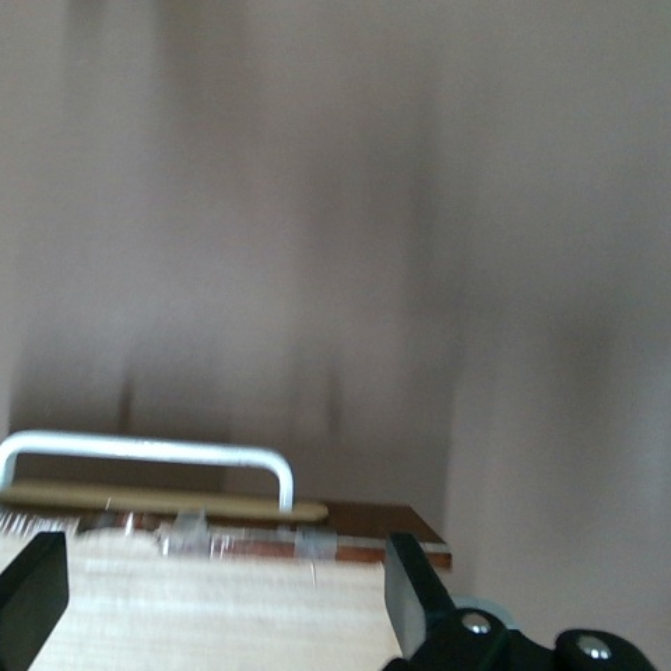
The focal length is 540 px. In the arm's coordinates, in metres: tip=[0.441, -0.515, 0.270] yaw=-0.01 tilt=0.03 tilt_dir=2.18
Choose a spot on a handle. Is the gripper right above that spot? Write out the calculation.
Handle: pixel (59, 443)
Spot straight below the gripper: (255, 395)
Error right in the picture ≈ -0.130 m
Error up in the picture ≈ -0.017 m
Picture right, in the arm's axes = (cos(yaw), sin(yaw)) = (cos(-0.01), sin(-0.01)) = (1.000, -0.010)
Picture up, in the arm's axes = (-sin(yaw), cos(yaw)) = (0.010, 1.000)
Move = error right · picture right + error up · picture up = -0.130 · (1.000, -0.010) + (-0.017) · (0.010, 1.000) = (-0.130, -0.016) m
Goal = tip + move = (0.441, -0.515) + (-0.130, -0.016) = (0.311, -0.531) m
Length of the move = √((-0.130)² + (-0.016)²) = 0.131 m
Lined up (within 0.02 m)? 0.131 ≥ 0.02, so no
